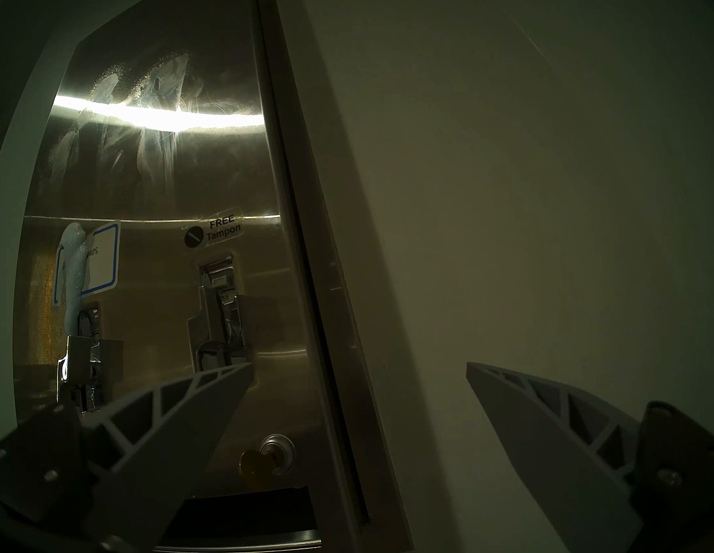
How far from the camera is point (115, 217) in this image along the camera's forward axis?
0.241 meters

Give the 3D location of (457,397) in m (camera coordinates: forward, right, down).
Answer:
(0.215, 0.071, 0.085)

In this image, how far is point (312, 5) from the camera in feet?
1.165

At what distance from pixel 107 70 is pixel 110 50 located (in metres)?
0.050

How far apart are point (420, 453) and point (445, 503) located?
38 mm

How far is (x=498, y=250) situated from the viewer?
0.239m

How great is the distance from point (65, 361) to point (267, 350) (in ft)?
0.511

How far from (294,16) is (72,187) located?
0.321 metres

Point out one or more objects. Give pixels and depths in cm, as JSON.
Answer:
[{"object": "keyed lock", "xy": [280, 450], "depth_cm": 17.0}]

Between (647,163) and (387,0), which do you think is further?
(387,0)

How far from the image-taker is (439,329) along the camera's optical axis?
23.0cm

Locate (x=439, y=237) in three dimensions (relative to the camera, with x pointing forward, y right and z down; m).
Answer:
(0.249, 0.065, -0.031)

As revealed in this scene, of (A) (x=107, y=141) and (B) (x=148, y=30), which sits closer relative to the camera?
(A) (x=107, y=141)

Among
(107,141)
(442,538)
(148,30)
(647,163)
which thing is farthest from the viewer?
(148,30)

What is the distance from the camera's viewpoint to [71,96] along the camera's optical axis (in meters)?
0.321

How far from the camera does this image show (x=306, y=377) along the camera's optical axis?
0.179m

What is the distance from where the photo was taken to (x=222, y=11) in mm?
298

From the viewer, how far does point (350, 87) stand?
1.002ft
